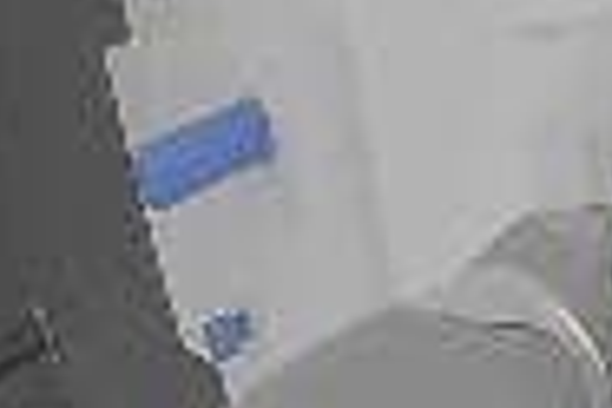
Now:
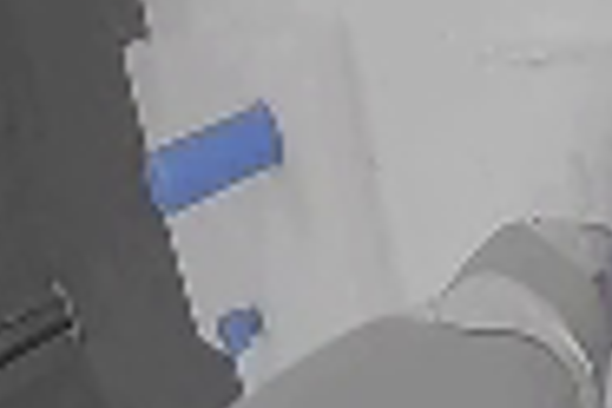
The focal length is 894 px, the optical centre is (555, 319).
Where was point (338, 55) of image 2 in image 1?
[331, 44]
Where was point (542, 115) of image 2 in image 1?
[547, 89]
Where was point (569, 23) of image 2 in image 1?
out of view
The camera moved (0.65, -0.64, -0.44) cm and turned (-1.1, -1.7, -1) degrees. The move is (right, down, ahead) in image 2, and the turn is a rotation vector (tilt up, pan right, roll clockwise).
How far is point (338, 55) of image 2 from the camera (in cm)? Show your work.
In image 1: (331, 44)
Lens distortion: too large to triangulate
Estimated depth ≈ 22.4 cm
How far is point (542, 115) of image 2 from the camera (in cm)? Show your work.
In image 1: (547, 89)
Lens distortion: too large to triangulate
Estimated depth ≈ 17.2 cm
